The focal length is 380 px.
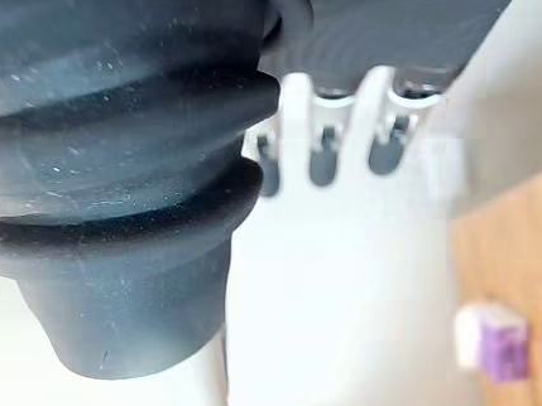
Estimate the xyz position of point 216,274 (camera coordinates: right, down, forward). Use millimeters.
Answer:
(-16, 20, 108)

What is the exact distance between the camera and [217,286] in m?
0.113

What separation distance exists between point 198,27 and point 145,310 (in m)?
0.070

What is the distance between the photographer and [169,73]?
0.207 feet

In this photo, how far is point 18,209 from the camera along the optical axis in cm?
7.6

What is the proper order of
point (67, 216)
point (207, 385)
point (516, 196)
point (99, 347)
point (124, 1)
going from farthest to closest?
point (516, 196)
point (207, 385)
point (99, 347)
point (67, 216)
point (124, 1)

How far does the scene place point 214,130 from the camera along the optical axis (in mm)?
71

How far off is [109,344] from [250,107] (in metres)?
0.074

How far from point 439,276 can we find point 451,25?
2.687ft

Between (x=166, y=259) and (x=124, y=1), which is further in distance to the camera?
(x=166, y=259)

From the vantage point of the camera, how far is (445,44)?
10.3 centimetres

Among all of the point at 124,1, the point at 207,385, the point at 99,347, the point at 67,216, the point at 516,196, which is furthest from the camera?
the point at 516,196

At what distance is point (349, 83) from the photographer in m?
0.121

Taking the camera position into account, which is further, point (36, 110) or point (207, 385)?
point (207, 385)

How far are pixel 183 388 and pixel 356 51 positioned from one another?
0.136 m

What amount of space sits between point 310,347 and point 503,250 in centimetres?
42.2

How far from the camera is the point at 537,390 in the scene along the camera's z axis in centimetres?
56.5

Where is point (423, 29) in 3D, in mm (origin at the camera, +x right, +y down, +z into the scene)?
(38, -43, 96)

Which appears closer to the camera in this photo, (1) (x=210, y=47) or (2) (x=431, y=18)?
(1) (x=210, y=47)

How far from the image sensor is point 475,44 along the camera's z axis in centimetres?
11.2

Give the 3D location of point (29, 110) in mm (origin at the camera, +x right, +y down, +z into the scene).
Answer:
(-39, -15, 63)

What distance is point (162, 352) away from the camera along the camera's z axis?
0.365 feet

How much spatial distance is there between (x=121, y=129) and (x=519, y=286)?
0.665 meters
